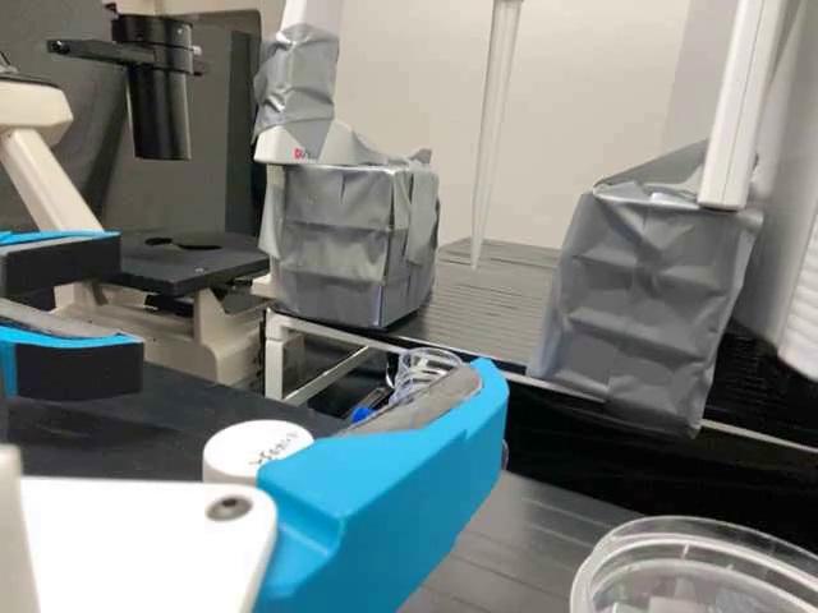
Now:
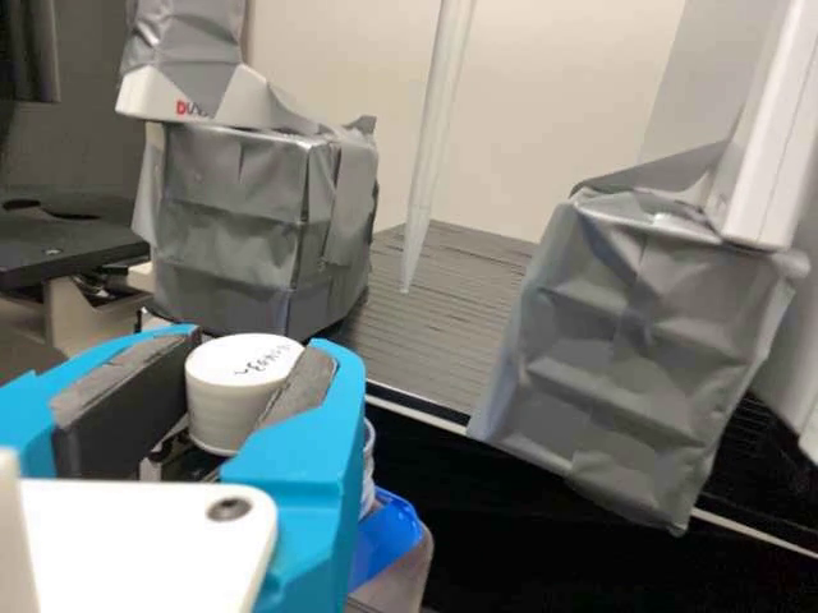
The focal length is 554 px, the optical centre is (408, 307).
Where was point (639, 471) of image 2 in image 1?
[659, 386]
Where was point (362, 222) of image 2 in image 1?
[429, 231]
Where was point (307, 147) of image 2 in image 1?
[391, 173]
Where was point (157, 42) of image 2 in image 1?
[283, 108]
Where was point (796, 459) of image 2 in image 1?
[780, 368]
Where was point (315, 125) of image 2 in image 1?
[386, 159]
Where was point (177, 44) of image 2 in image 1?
[295, 108]
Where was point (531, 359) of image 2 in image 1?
[571, 310]
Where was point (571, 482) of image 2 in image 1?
[610, 404]
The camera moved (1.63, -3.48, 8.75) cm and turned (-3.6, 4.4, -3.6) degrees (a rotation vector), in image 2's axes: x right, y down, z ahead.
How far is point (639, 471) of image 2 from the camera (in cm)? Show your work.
In image 1: (659, 386)
Lens distortion: small
Corrected for the turn = (659, 386) rotated by (3.6, -4.4, 3.6) degrees = (604, 363)
Parallax in y = 363 − 471 = -108 px
Pixels from centre = 363 − 307 = 56 px
Depth = (focal length × move down − pixels from centre × move ahead) ÷ parallax = (554 × (-3.48) − 56 × 8.75) ÷ (-108) = (-1927.92 − 490) ÷ (-108) = -2417.92 ÷ (-108) = 22.4 cm
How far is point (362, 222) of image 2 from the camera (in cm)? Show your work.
In image 1: (429, 231)
Lens distortion: small
Corrected for the turn = (429, 231) rotated by (3.6, -4.4, 3.6) degrees = (392, 195)
Parallax in x = 392 − 362 = 30 px
Pixels from centre = 392 − 408 = -16 px
Depth = (focal length × move right − pixels from centre × move ahead) ÷ parallax = (554 × 1.63 − (-16) × 8.75) ÷ 30 = (903.02 − (-140)) ÷ 30 = 1043.02 ÷ 30 = 34.8 cm
